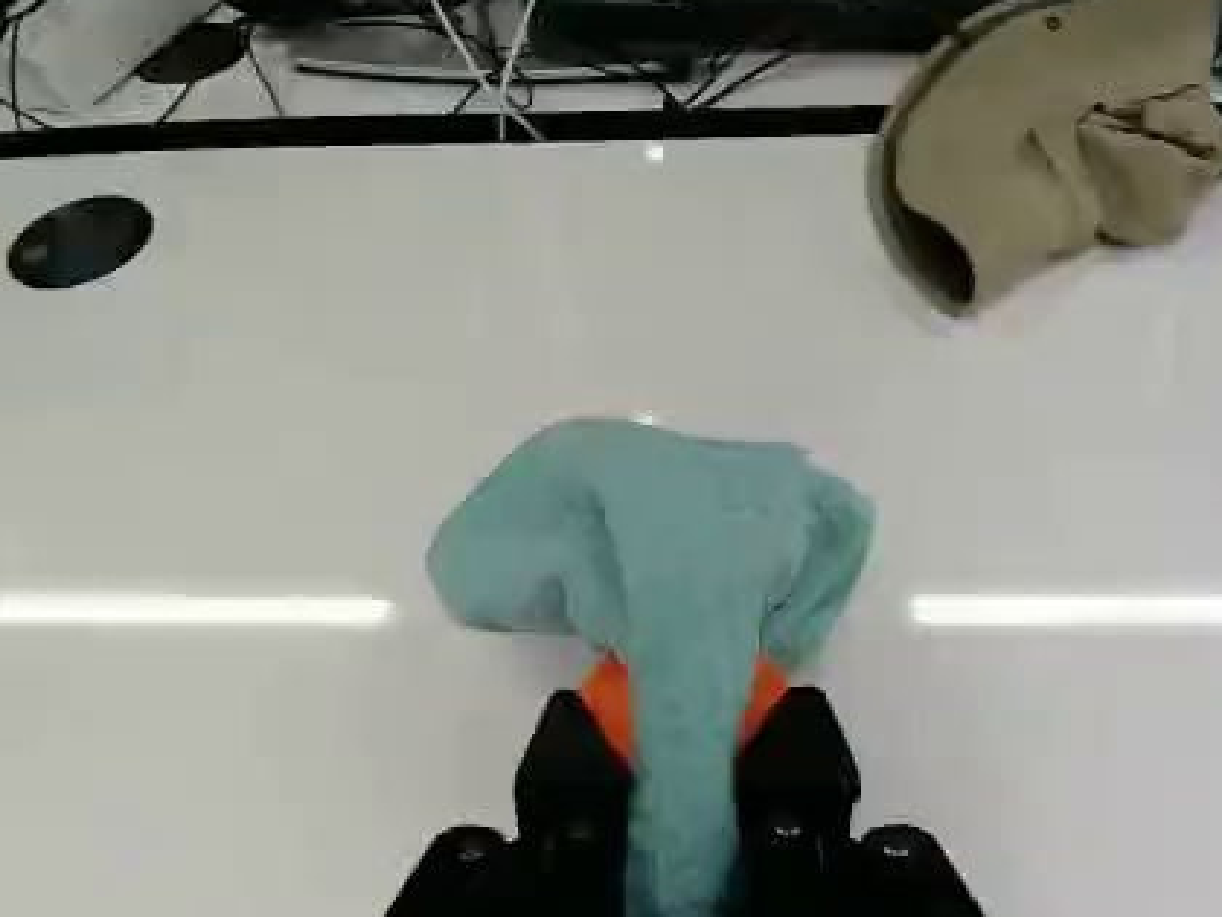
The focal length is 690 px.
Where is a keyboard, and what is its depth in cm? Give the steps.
Position in the image: (615, 1)
Endpoints: (539, 1), (999, 1)
Size in pixels = 999 − 539 = 460 px
True size ≈ 34.5 cm
Distance = focal length × true size ÷ size in pixels = 690 × 34.5 ÷ 460 = 51.8 cm
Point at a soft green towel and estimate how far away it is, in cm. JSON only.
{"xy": [693, 554], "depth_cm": 14.4}
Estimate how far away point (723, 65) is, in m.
0.512
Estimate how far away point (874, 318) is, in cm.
40.2
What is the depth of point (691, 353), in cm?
39.0
